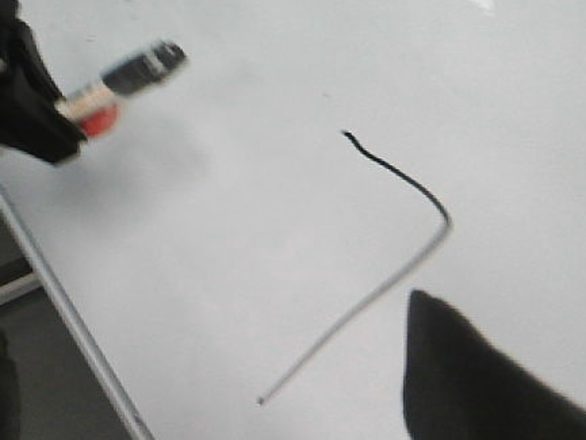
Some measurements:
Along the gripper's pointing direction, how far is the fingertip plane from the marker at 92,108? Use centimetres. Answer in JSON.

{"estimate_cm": 27.8}

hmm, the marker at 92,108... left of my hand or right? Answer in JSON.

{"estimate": "left"}

